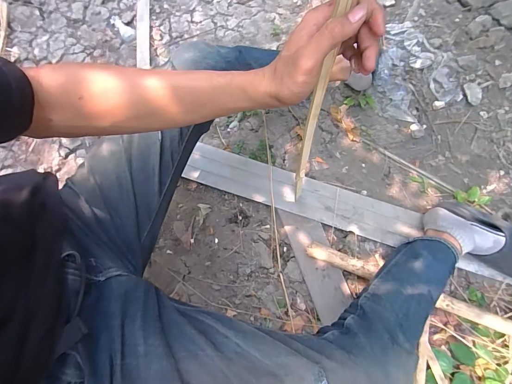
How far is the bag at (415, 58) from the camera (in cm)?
90.8
